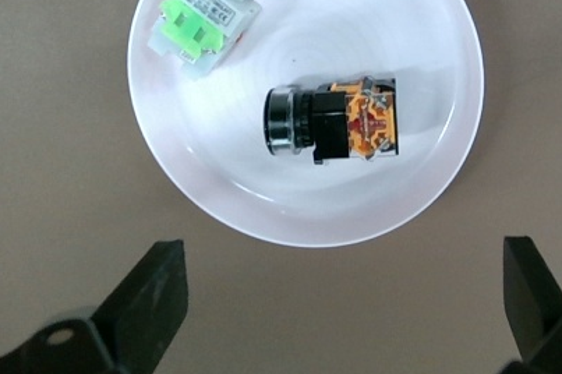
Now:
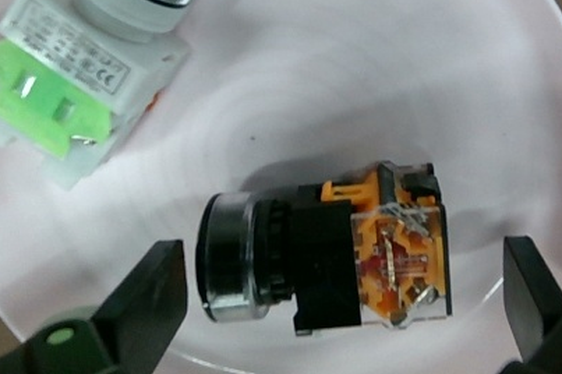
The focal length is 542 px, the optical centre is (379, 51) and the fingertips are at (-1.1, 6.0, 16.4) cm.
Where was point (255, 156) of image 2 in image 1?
[295, 71]
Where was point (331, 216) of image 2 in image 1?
[335, 97]
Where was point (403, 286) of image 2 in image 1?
[372, 137]
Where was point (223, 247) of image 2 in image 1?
[277, 114]
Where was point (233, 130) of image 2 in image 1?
[283, 55]
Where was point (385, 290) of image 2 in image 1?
[363, 139]
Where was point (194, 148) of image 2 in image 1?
[260, 65]
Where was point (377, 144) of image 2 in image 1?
[364, 66]
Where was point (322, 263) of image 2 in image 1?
[329, 120]
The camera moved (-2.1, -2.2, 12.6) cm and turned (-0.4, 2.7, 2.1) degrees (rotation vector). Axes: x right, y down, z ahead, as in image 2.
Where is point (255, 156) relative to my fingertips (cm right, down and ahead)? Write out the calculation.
Match in image 1: (295, 71)
Lens distortion: small
Corrected for the turn = (295, 71) rotated by (0.4, -2.7, -2.1) degrees = (269, 71)
Parallax in y = 71 - 156 = -85 px
Pixels from centre = 71 - 51 = 20 px
Depth = (focal length · move down - pixels from centre · move ahead) / parallax = (542 · (-2.2) - 20 · 12.6) / (-85) = (-1192.4 - 252) / (-85) = -1444.4 / (-85) = 17.0 cm
Right of the camera = (x - centre x) · depth / focal length = (255 - 379) · 17.0 / 542 = -3.9 cm
Down from the camera = (y - centre y) · depth / focal length = (156 - 51) · 17.0 / 542 = 3.3 cm
Offset = (right, down, depth) - fingertips = (-3.9, 3.3, 17.0) - (-1.1, 6.0, 16.4) = (-2.8, -2.7, 0.6) cm
If I closed now, would that point be between the fingertips? no
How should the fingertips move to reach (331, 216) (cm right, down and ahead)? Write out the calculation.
Match in image 1: (335, 97)
Lens distortion: small
Corrected for the turn = (335, 97) rotated by (0.4, -2.7, -2.1) degrees = (311, 95)
Parallax in y = 95 - 216 = -121 px
Pixels from centre = 95 - 51 = 44 px
Depth = (focal length · move down - pixels from centre · move ahead) / parallax = (542 · (-2.2) - 44 · 12.6) / (-121) = (-1192.4 - 554.4) / (-121) = -1746.8 / (-121) = 14.4 cm
Right of the camera = (x - centre x) · depth / focal length = (331 - 379) · 14.4 / 542 = -1.3 cm
Down from the camera = (y - centre y) · depth / focal length = (216 - 51) · 14.4 / 542 = 4.4 cm
Offset = (right, down, depth) - fingertips = (-1.3, 4.4, 14.4) - (-1.1, 6.0, 16.4) = (-0.2, -1.6, -2.0) cm
If I closed now, would that point be between the fingertips? maybe
